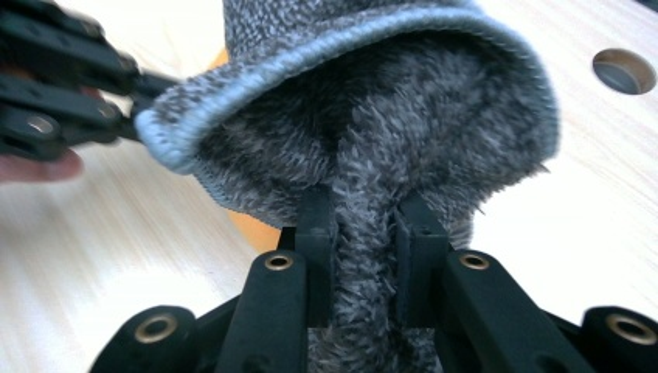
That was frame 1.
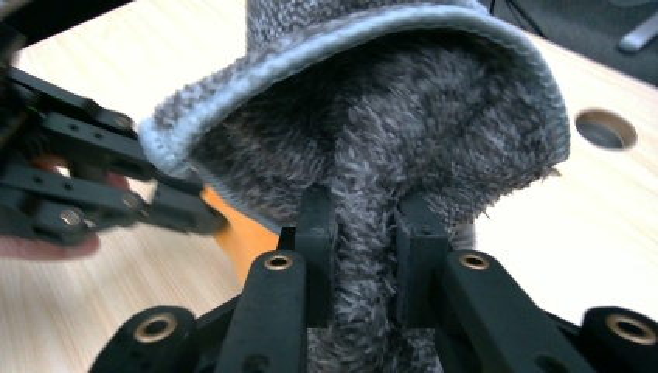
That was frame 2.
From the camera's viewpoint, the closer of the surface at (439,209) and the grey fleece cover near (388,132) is the grey fleece cover near (388,132).
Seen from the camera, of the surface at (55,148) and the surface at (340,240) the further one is the surface at (55,148).
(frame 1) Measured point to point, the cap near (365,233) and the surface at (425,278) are 2 centimeters apart.
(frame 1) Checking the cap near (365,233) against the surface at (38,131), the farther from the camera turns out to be the surface at (38,131).
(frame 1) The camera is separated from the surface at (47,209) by 23 centimeters.
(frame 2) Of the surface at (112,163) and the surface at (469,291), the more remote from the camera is the surface at (112,163).
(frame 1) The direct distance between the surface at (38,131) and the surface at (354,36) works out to 13 centimeters.
